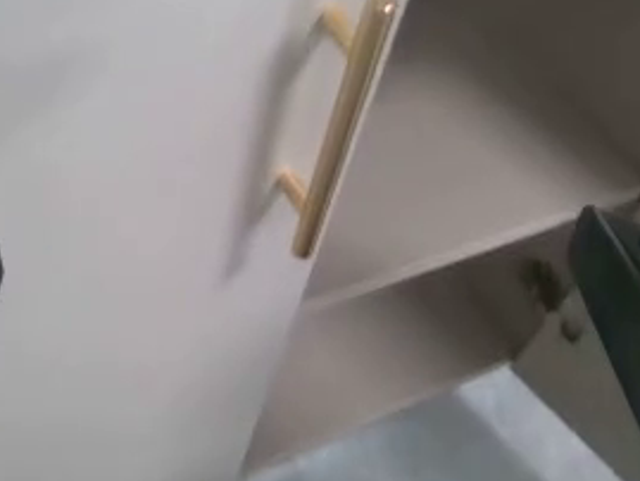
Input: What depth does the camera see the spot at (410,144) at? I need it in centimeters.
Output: 68.4 centimeters
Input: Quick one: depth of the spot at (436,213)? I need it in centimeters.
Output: 64.8 centimeters
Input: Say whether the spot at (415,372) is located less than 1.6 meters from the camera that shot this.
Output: yes
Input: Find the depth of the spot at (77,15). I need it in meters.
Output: 0.239 meters
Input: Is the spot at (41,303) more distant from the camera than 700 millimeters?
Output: no
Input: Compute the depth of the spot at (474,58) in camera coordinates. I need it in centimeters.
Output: 76.6 centimeters
